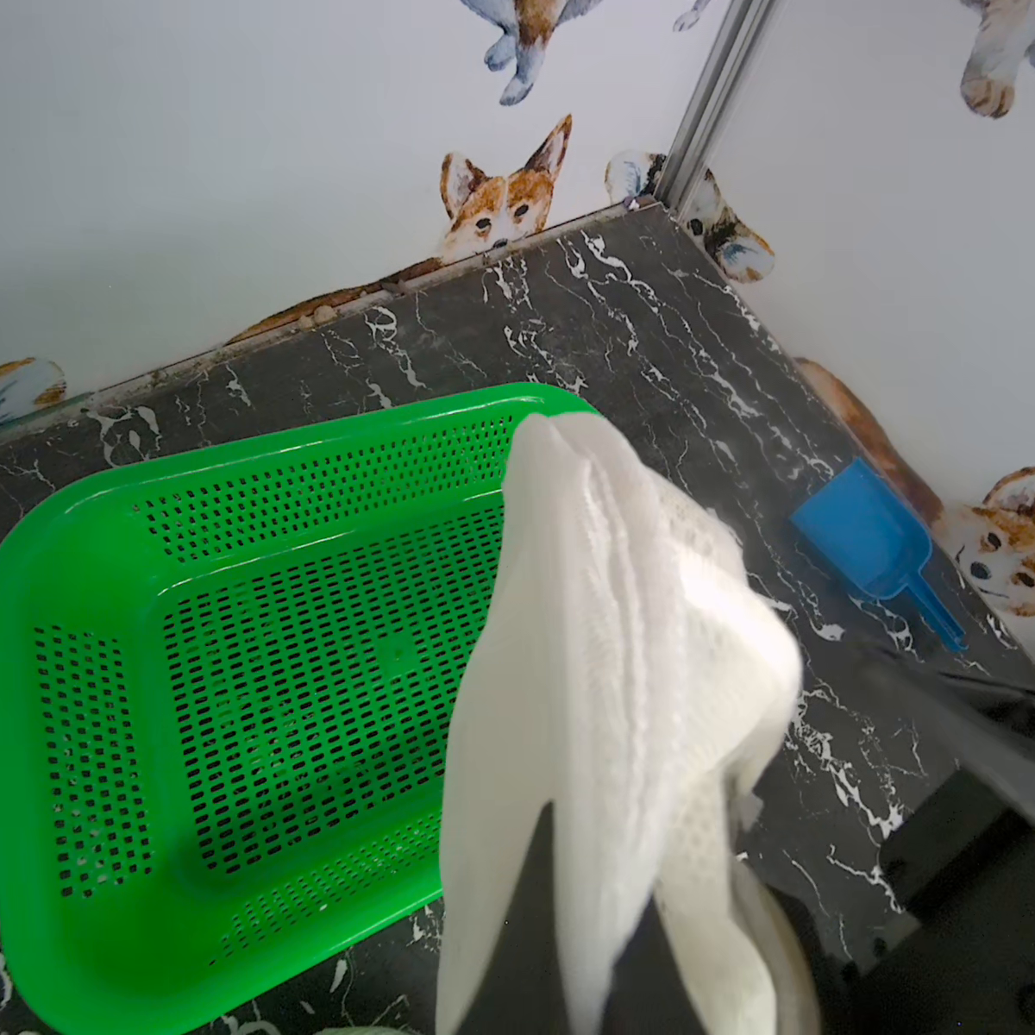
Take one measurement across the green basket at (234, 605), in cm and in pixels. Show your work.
True size ≈ 26.5 cm
Edges: (246, 441), (352, 943)
Size in pixels = √((352 − 246)² + (943 − 441)²) = 513 px
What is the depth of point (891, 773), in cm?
49.8
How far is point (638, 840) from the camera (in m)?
0.077
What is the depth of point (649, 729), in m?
0.084
